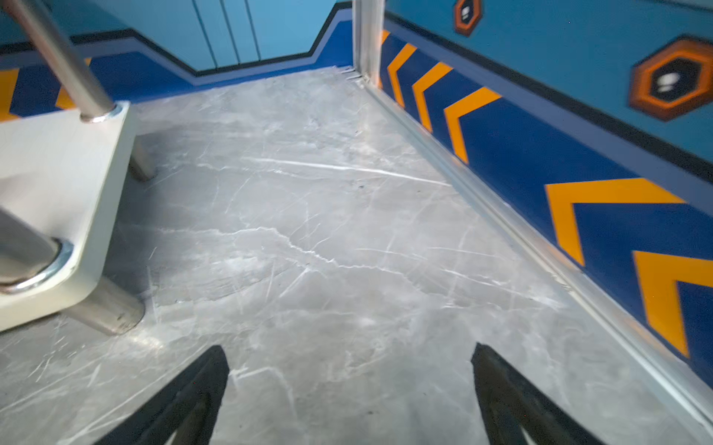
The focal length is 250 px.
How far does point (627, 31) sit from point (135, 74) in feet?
1.899

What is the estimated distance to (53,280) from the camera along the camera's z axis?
0.393 ft

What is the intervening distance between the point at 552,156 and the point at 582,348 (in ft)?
0.543

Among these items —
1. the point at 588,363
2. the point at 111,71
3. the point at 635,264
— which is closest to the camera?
the point at 588,363

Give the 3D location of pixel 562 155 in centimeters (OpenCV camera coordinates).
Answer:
(20.2, -5.5, 23.6)

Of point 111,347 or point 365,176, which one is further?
point 365,176

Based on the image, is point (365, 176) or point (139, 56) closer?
point (365, 176)

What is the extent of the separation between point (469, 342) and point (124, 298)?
22.9cm

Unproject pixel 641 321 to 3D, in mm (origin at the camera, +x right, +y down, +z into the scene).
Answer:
(246, 82, 210)

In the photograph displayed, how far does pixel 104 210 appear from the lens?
15.7 cm

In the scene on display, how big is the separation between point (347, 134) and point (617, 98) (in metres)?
0.243

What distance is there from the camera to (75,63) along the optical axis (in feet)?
0.640

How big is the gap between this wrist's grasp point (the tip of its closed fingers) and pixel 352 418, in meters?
0.071

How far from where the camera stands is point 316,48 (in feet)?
1.538

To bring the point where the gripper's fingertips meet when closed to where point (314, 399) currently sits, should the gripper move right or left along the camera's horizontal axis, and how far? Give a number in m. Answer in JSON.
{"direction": "left", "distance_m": 0.021}

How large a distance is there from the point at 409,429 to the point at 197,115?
409mm

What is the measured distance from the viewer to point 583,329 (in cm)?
16.9

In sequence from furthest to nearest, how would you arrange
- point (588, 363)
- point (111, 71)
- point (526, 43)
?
1. point (111, 71)
2. point (526, 43)
3. point (588, 363)

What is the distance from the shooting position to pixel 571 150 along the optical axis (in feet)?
0.747

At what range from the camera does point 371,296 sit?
0.185 meters

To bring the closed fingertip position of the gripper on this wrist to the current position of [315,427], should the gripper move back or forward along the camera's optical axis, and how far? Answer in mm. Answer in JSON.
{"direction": "forward", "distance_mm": 43}

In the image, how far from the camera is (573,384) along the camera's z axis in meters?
0.149

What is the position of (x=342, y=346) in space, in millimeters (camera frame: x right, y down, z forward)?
(-4, 79, 164)

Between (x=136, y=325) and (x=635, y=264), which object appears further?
(x=635, y=264)

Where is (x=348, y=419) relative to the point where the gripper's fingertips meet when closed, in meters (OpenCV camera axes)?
(-0.001, 0.055, 0.045)

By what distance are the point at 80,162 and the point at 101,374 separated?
0.446 ft

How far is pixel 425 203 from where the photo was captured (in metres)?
0.243
